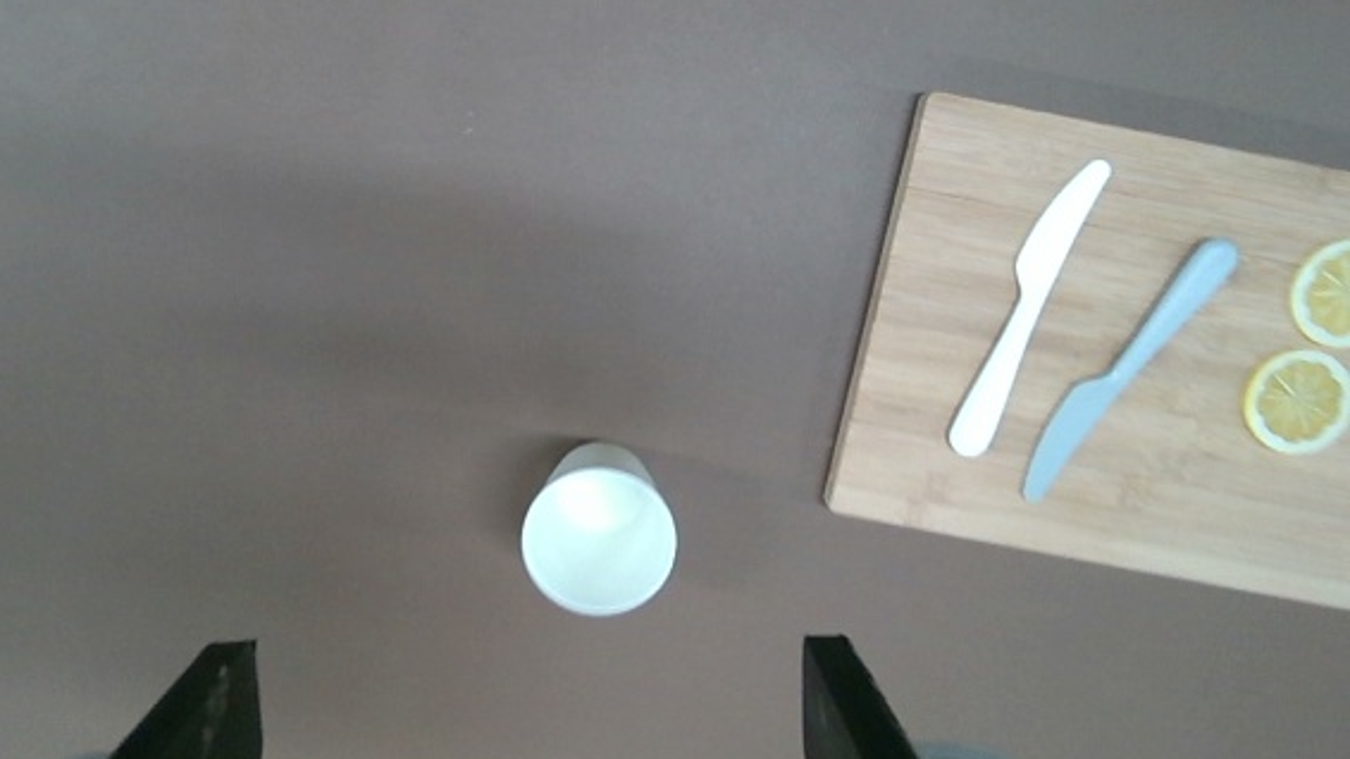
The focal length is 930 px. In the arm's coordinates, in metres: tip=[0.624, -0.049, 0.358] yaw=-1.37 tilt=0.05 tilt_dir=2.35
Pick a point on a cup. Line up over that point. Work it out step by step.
Cup: at (599, 533)
Going straight down, the gripper lands at: (595, 328)
Gap right in the picture ≈ 0.001 m
Gap up in the picture ≈ -0.108 m
Picture right, in the arm's axes = (cos(yaw), sin(yaw)) = (cos(-1.37), sin(-1.37)) = (0.199, -0.980)
Picture up, in the arm's axes = (-sin(yaw), cos(yaw)) = (0.980, 0.199)
Move = gap right × picture right + gap up × picture up = 0.001 × (0.199, -0.980) + (-0.108) × (0.980, 0.199) = (-0.106, -0.022) m
New position = tip + move = (0.624, -0.049) + (-0.106, -0.022) = (0.518, -0.071) m
Length of the move = √((-0.106)² + (-0.022)²) = 0.108 m
Lined up already (within 0.02 m)? 0.108 ≥ 0.02, so no
